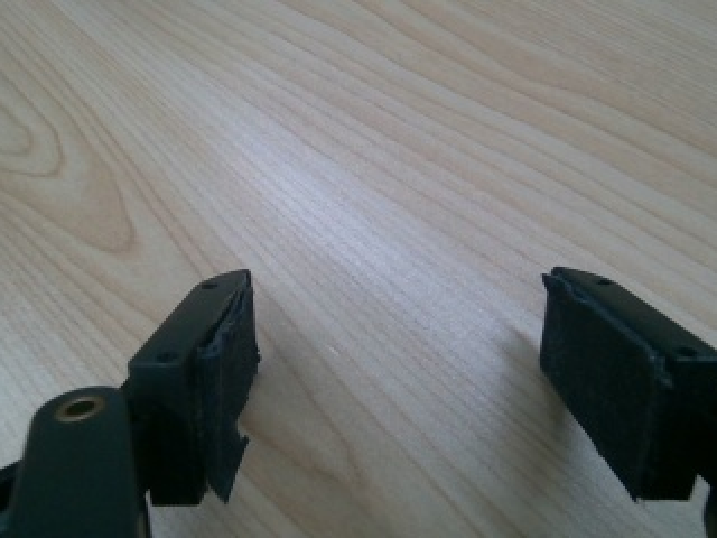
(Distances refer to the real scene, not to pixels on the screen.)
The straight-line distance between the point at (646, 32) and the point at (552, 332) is 0.137 m.
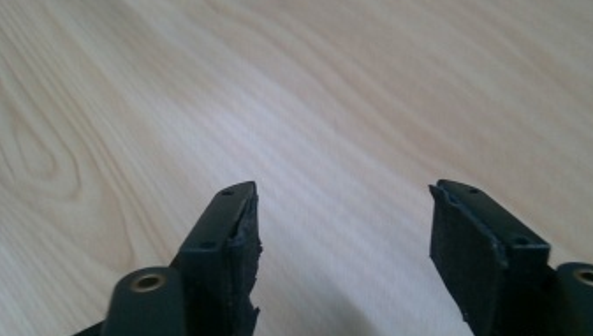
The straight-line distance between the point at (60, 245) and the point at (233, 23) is 0.137 m.
